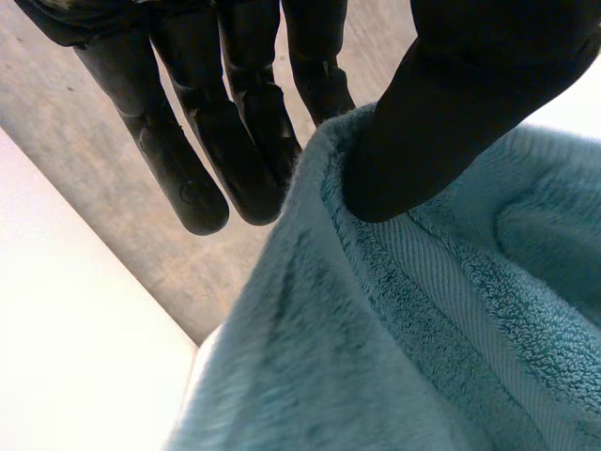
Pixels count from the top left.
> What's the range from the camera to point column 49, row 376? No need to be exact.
The depth is 39 cm.
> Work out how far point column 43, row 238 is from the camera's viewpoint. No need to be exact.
That's 52 cm.
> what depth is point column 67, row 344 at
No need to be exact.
44 cm from the camera.
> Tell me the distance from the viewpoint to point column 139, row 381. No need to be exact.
The camera is 50 cm from point column 139, row 381.
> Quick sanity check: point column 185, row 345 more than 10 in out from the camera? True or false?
true
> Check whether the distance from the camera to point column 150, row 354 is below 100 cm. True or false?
true
